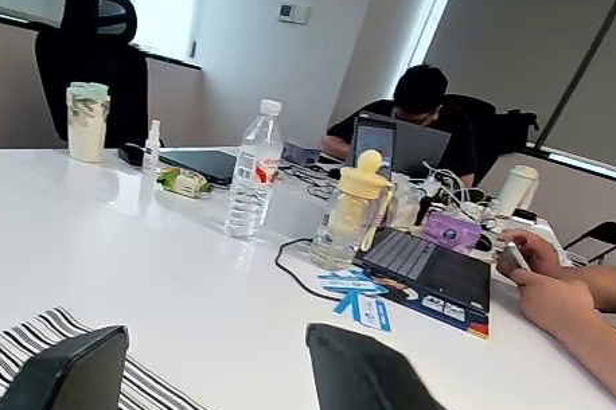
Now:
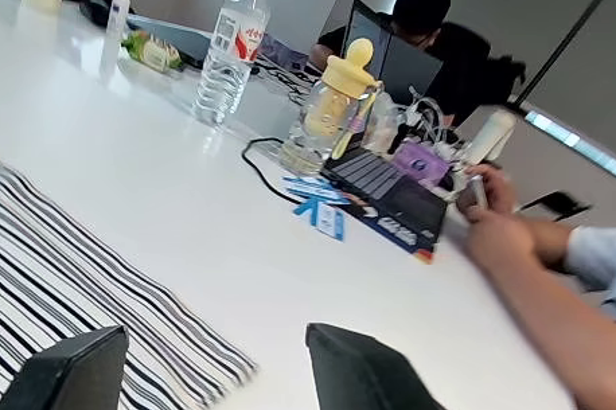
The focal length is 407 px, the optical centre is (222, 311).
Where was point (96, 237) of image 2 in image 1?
[165, 380]
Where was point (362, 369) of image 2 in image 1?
on the gripper
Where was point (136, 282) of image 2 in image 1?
out of view
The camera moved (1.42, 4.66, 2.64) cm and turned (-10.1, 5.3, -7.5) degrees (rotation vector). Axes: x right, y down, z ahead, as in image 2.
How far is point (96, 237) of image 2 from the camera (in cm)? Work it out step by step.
Match in image 1: (165, 380)
Lens distortion: small
Without the rotation = (165, 380) rotated by (10.1, -5.3, 7.5) degrees = (123, 298)
Parallax in y = 298 - 237 = 61 px
Pixels from centre = 298 - 311 = -13 px
Depth = (focal length * move down - pixels from centre * move ahead) / parallax = (407 * 4.66 - (-13) * 2.64) / 61 = (1896.62 - (-34.32)) / 61 = 1930.94 / 61 = 31.7 cm
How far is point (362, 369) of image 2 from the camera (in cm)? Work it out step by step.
Match in image 1: it moves with the camera, so can't triangulate
Estimated depth: about 7.2 cm
